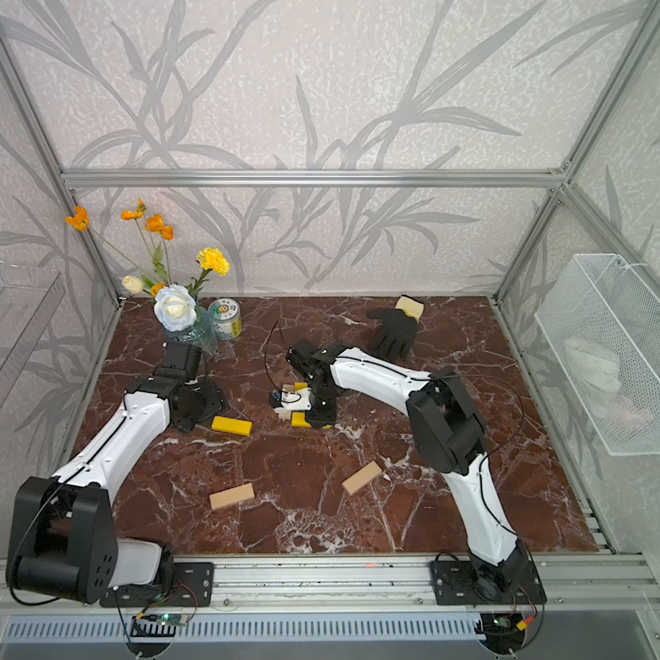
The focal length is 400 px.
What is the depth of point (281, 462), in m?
0.908
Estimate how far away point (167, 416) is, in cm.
60.1
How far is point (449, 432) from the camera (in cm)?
56.9
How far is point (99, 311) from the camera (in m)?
1.203
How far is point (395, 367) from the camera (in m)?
0.648
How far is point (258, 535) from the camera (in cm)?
81.2
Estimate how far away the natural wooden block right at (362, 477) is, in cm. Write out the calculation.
Physical size ≈ 9.0 cm
Opposite edges: (345, 490), (378, 464)
Size in the image = sqrt((378 - 345)^2 + (490 - 464)^2) = 42 px
Depth = focal length * physical size / size in the image = 400 * 9.0 / 42 = 85.7 cm
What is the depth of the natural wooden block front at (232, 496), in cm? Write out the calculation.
Physical size ≈ 9.3 cm
Opposite edges: (210, 502), (253, 489)
Size in the image = sqrt((253 - 210)^2 + (502 - 489)^2) = 45 px
Depth = focal length * physical size / size in the image = 400 * 9.3 / 45 = 82.7 cm
